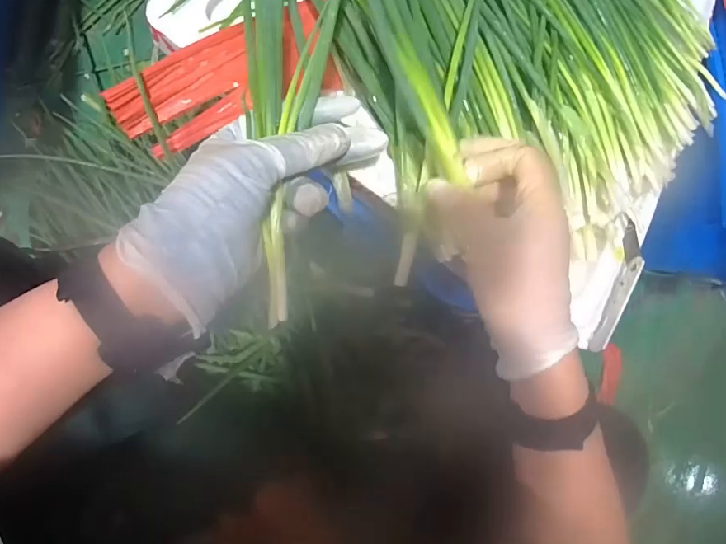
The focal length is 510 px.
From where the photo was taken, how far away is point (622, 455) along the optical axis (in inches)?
12.45

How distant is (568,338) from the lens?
262 mm

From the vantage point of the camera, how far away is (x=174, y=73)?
0.304 m

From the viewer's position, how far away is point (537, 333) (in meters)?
0.251

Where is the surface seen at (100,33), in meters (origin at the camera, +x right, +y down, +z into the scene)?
(-0.400, -0.349, 0.627)

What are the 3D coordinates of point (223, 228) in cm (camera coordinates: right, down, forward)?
(-6.5, -2.0, 22.9)

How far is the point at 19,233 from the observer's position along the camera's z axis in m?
0.599

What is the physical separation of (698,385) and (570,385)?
0.927m

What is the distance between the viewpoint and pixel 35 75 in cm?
56.6

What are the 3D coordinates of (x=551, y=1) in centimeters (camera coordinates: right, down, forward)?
(16.0, -22.4, 36.1)

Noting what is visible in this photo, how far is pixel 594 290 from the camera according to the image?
0.406 metres

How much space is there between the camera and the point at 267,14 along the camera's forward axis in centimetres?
27.3

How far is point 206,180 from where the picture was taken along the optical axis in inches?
9.12

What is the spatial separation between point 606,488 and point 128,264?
0.291 metres
